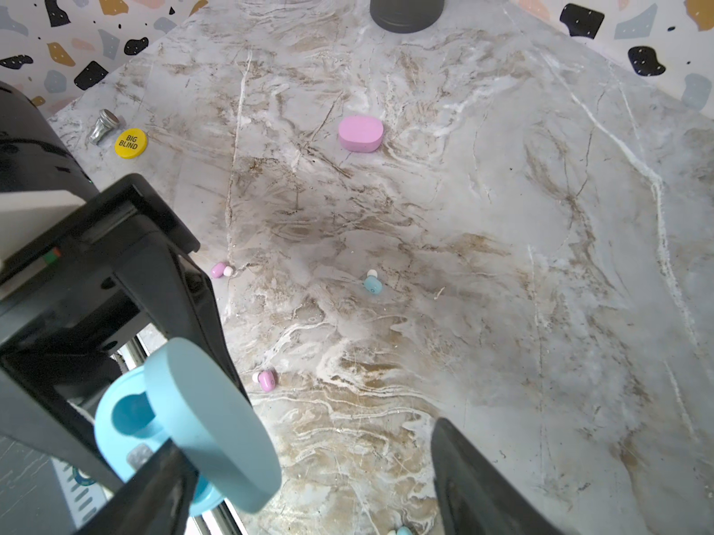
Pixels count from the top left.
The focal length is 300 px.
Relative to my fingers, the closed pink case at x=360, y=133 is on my right.
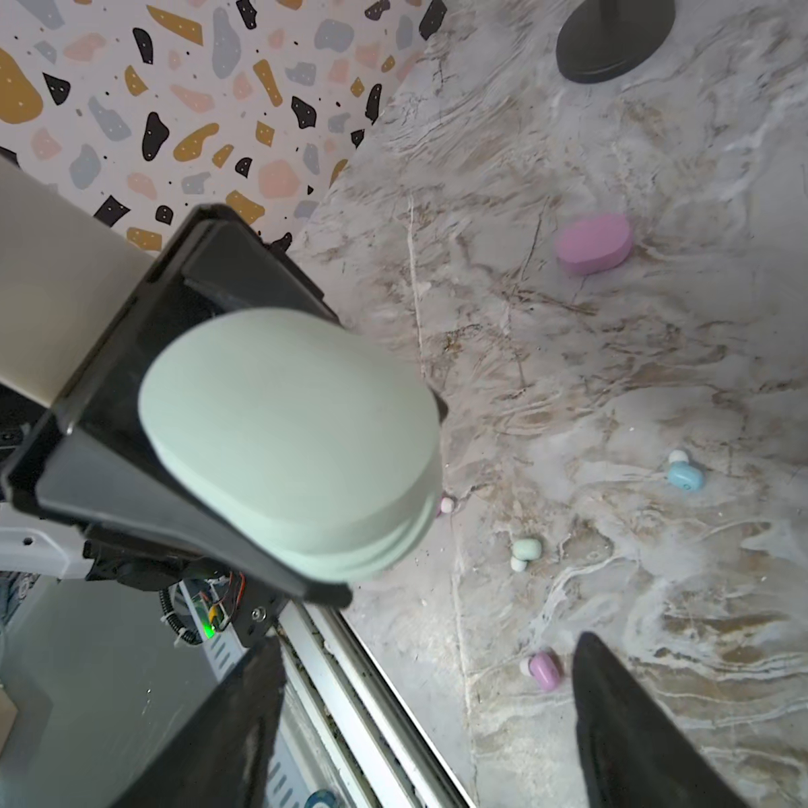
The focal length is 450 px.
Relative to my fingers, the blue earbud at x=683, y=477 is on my right.
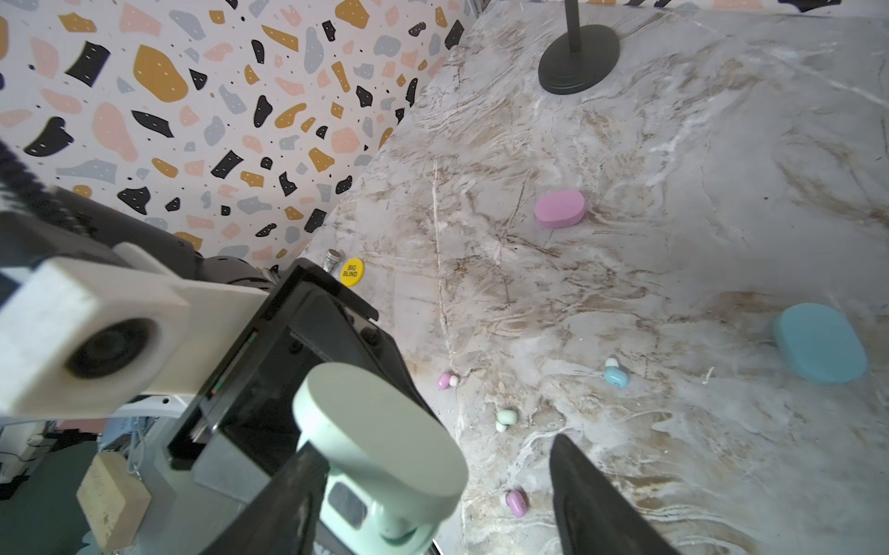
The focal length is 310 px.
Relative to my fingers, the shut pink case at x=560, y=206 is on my right.
